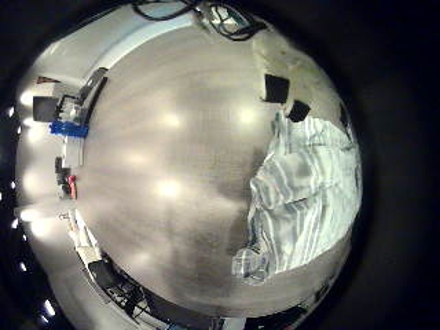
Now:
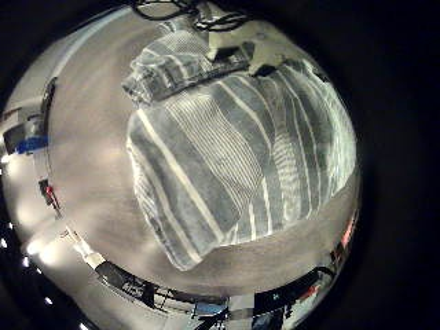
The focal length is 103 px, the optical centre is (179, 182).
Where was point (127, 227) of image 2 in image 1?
[182, 255]
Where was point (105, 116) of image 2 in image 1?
[202, 171]
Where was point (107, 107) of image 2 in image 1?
[207, 165]
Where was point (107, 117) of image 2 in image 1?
[206, 174]
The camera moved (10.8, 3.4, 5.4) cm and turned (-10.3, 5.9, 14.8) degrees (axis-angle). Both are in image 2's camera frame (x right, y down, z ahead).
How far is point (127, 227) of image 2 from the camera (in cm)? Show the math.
Same point in image 1: (182, 255)
Lens distortion: too large to triangulate
Depth by eye: about 15.4 cm
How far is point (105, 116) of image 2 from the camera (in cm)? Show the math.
Same point in image 1: (202, 171)
Lens distortion: too large to triangulate
Depth by eye: about 10.0 cm
